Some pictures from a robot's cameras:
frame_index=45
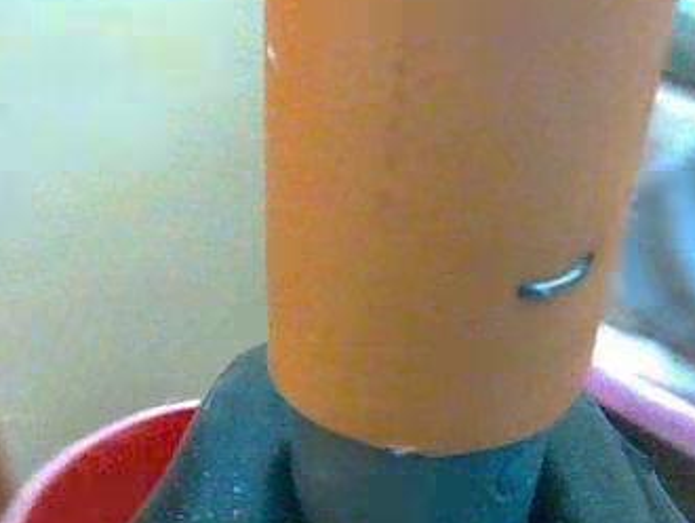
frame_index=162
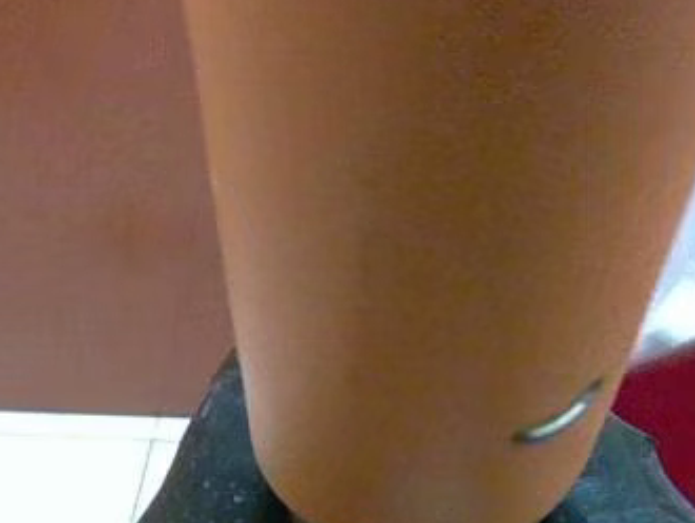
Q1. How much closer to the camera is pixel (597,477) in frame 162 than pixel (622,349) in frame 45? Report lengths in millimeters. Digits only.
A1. 643

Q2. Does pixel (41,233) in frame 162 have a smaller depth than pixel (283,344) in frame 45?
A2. No.

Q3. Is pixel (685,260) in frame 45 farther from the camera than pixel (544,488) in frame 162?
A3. Yes.

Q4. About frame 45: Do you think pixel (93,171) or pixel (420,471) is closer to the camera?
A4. pixel (420,471)

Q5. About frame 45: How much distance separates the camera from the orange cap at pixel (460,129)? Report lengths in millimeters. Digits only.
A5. 53

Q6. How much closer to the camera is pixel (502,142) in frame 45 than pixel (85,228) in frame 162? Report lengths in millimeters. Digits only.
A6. 823

